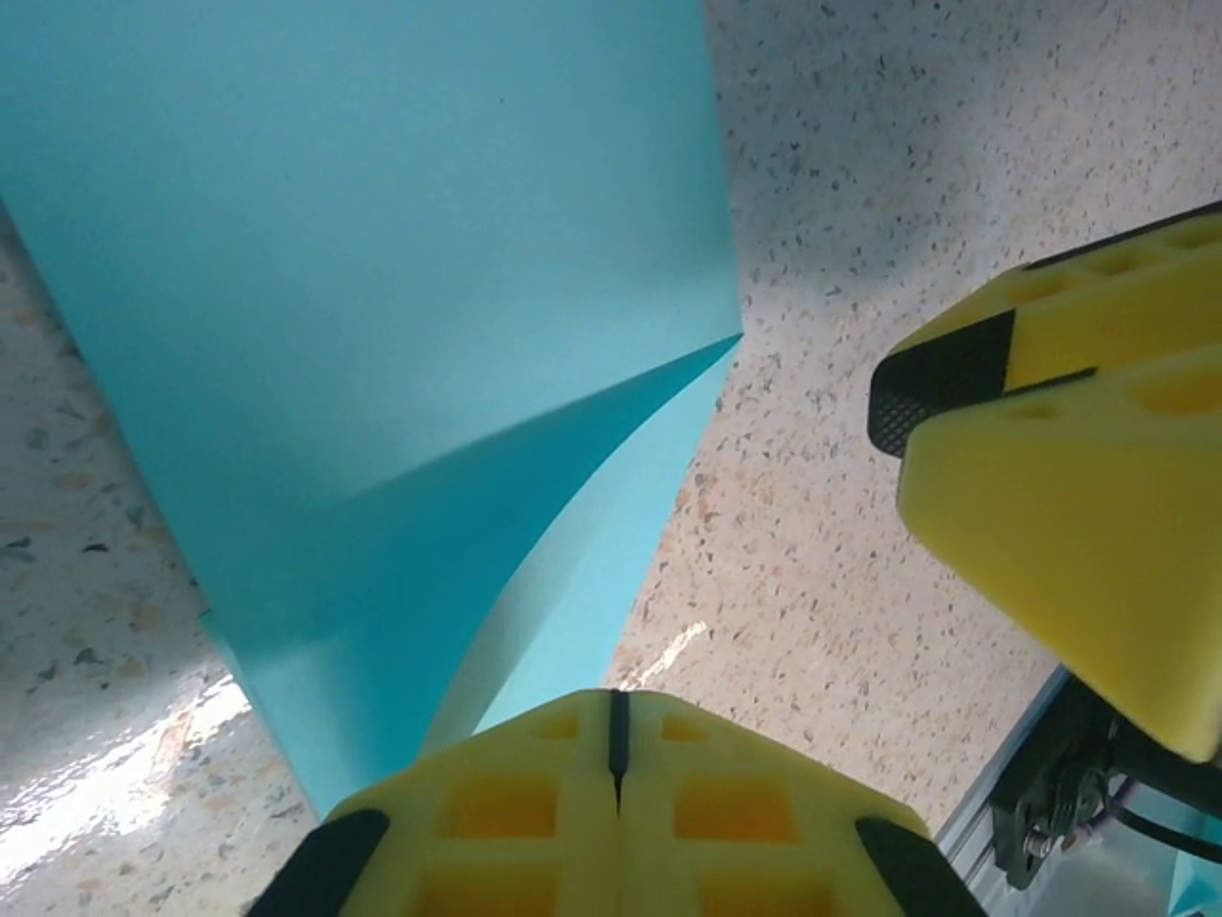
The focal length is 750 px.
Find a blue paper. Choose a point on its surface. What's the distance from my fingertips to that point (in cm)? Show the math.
Where the fingertips would meet: pixel (620, 730), depth ≈ 9.3 cm
Blue paper: pixel (384, 262), depth ≈ 10.4 cm
Ahead = object depth − fingertip depth = 10.4 − 9.3 = 1.1 cm
Right of the fingertips ≈ -3.3 cm
Down from the fingertips ≈ -6.2 cm
Straight-line distance = √(ahead² + right² + down²) = √(1.1² + (-3.3)² + (-6.2)²) = 7.1 cm
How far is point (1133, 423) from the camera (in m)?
0.074
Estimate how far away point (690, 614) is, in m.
0.161
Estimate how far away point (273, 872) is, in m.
0.113
